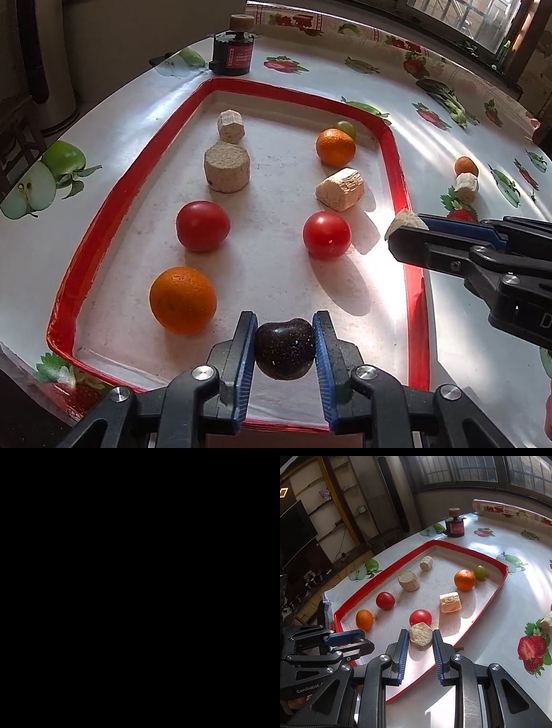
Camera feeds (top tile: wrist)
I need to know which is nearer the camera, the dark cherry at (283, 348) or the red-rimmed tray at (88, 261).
the dark cherry
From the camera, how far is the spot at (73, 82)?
Maybe 146.1 centimeters.
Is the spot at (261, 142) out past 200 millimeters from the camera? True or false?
true
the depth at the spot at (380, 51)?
Maybe 53.6 centimeters.
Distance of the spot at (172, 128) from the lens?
Its depth is about 22.4 centimeters.
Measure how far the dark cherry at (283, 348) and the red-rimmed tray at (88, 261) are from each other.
Roughly 12.2 centimeters.
